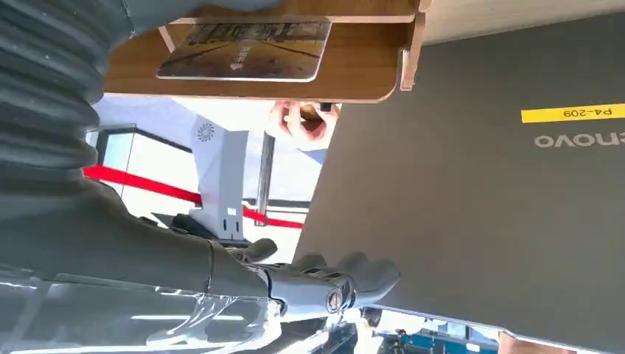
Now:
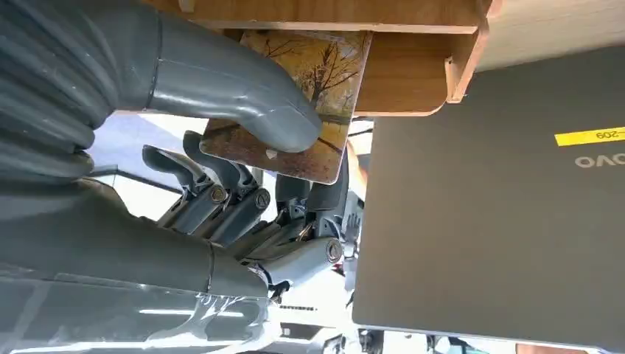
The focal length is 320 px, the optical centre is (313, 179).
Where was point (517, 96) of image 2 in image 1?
[494, 67]
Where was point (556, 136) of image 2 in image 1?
[522, 112]
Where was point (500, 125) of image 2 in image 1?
[469, 98]
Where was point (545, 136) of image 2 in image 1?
[512, 112]
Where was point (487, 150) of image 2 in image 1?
[450, 124]
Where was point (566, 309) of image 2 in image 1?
[485, 289]
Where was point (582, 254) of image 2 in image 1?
[516, 236]
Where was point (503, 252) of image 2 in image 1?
[440, 229]
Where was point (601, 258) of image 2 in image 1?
[532, 242]
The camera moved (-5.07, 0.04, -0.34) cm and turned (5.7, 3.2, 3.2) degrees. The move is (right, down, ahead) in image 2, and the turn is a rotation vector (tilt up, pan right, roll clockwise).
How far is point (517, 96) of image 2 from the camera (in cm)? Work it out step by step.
Same point in image 1: (494, 67)
Lens distortion: small
Without the rotation = (494, 67) rotated by (-5.7, -3.2, -3.2) degrees = (461, 95)
Disparity in x = 461 - 517 = -56 px
Pixels from centre = 461 - 313 = 148 px
Depth = (focal length × move right - pixels from centre × move ahead) / disparity = (320 × (-5.07) - 148 × (-0.34)) / (-56) = (-1622.4 - (-50.32)) / (-56) = -1572.08 / (-56) = 28.1 cm
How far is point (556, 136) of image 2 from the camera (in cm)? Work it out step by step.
Same point in image 1: (522, 112)
Lens distortion: small
Without the rotation = (522, 112) rotated by (-5.7, -3.2, -3.2) degrees = (491, 136)
Disparity in x = 491 - 556 = -65 px
Pixels from centre = 491 - 313 = 178 px
Depth = (focal length × move right - pixels from centre × move ahead) / disparity = (320 × (-5.07) - 178 × (-0.34)) / (-65) = (-1622.4 - (-60.52)) / (-65) = -1561.88 / (-65) = 24.0 cm
